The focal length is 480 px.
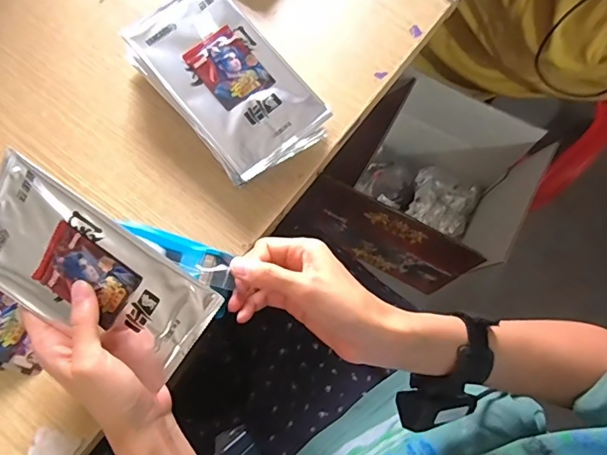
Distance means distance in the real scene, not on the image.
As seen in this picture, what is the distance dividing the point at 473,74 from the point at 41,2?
84.2cm

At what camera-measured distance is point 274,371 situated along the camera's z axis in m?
0.544

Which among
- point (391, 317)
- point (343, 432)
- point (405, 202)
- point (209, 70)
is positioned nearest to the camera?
point (391, 317)

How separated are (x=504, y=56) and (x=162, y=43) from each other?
0.719m

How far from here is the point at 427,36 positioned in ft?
1.705

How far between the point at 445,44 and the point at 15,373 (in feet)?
3.231

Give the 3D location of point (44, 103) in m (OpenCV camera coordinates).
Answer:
(-0.252, -0.120, 0.469)

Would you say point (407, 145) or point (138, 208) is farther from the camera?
point (407, 145)

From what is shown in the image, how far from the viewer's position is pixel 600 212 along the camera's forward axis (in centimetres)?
126.1

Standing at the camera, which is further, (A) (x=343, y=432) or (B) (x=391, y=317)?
(A) (x=343, y=432)

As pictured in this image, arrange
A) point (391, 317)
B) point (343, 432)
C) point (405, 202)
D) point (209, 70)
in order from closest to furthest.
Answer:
point (391, 317) → point (209, 70) → point (343, 432) → point (405, 202)

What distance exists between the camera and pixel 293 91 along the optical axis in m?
0.444

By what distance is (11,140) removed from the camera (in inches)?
17.85

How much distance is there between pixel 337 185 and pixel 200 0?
19.52 inches

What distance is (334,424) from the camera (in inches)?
19.64

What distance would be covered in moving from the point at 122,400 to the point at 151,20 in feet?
1.090

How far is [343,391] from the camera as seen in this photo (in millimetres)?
527

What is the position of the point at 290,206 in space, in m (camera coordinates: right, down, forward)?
(-0.013, -0.019, 0.451)

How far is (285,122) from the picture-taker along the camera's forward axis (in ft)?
1.425

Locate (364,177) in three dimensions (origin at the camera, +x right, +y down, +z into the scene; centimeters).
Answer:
(14.5, -11.7, 115.3)

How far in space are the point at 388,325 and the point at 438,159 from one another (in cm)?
95.9

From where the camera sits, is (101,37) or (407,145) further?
(407,145)

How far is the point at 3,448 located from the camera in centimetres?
36.1
